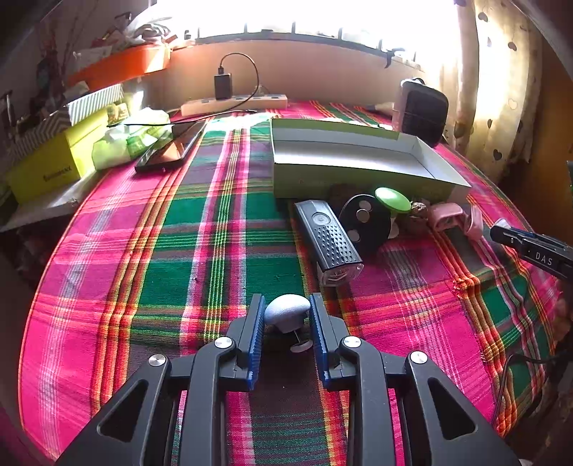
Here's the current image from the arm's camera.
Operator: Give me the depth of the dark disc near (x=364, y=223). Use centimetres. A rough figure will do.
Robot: 16 cm
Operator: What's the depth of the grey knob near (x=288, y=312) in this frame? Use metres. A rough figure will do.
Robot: 0.11 m
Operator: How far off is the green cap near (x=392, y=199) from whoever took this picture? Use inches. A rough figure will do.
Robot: 6 in
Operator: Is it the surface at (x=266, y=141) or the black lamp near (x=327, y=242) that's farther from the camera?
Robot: The surface at (x=266, y=141)
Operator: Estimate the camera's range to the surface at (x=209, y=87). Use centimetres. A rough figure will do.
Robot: 48 cm
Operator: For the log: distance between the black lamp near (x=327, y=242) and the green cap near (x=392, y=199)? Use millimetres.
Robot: 72 mm
